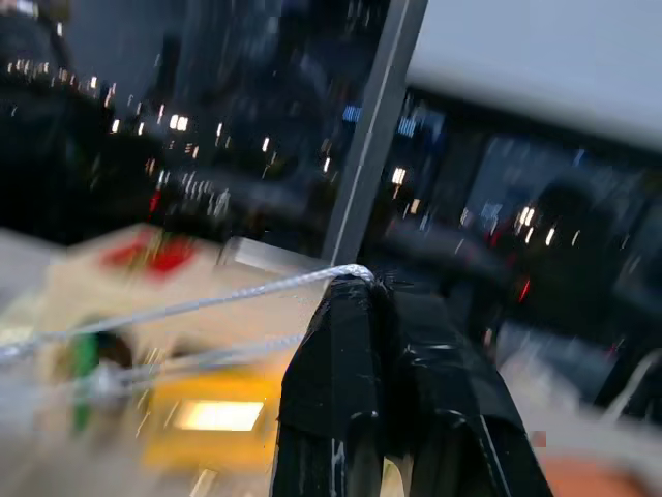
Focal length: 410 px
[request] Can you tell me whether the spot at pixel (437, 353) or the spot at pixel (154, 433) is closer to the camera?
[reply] The spot at pixel (437, 353).
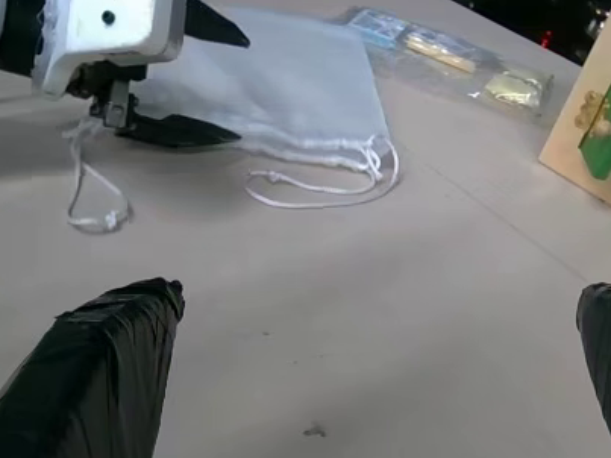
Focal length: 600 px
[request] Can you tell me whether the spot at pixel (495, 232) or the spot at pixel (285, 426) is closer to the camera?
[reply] The spot at pixel (285, 426).
